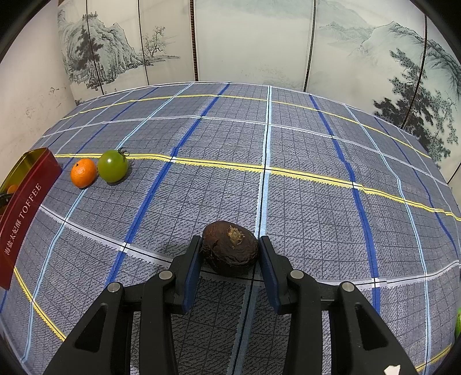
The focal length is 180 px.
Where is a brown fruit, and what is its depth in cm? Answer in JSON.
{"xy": [229, 247], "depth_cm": 10.1}
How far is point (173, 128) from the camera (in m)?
0.238
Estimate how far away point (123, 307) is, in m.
0.056
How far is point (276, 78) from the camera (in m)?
0.622
